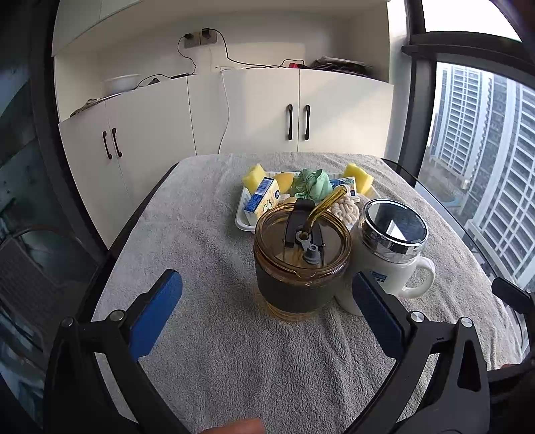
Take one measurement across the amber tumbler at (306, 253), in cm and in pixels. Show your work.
Actual span ≈ 8.1 cm
Endpoints: (254, 258), (351, 250)
Span in the image = √((351 − 254)² + (258 − 250)²) = 97 px
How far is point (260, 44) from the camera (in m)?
0.78
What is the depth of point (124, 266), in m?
0.27
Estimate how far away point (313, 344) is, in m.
0.18
